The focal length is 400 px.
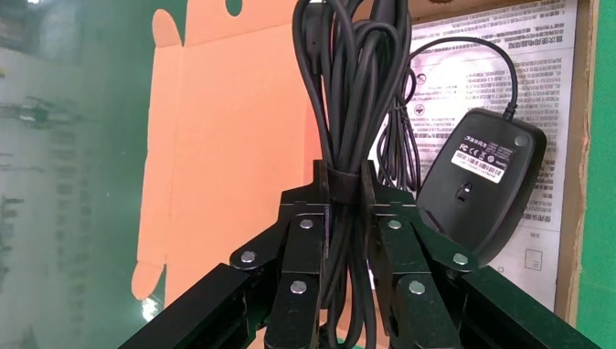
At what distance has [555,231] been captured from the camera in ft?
0.708

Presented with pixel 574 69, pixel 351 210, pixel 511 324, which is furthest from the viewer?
pixel 574 69

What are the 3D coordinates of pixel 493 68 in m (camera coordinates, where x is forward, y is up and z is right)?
(0.236, 0.065, 0.112)

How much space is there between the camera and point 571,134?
8.22 inches

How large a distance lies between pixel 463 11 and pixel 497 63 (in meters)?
0.041

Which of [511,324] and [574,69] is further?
[574,69]

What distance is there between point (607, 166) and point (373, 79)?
146 mm

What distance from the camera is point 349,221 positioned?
157 millimetres

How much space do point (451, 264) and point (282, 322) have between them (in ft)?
0.159

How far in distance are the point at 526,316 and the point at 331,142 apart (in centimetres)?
9.1

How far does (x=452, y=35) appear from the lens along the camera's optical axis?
0.252 metres

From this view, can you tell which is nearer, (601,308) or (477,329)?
(477,329)

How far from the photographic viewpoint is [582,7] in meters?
0.204

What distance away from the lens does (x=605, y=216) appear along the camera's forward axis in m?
0.201

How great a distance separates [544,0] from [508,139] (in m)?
0.084

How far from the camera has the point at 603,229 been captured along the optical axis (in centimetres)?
20.2

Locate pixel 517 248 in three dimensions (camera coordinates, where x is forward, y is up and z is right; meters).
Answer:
(0.229, -0.044, 0.123)

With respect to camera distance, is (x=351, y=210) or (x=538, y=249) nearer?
(x=351, y=210)

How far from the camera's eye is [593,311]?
205 mm

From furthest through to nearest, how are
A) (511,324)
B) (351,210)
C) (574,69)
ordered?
(574,69) > (351,210) > (511,324)

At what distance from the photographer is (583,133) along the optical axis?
205 millimetres

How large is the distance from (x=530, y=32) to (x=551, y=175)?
83 mm

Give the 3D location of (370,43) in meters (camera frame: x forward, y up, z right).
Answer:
(0.143, 0.048, 0.023)
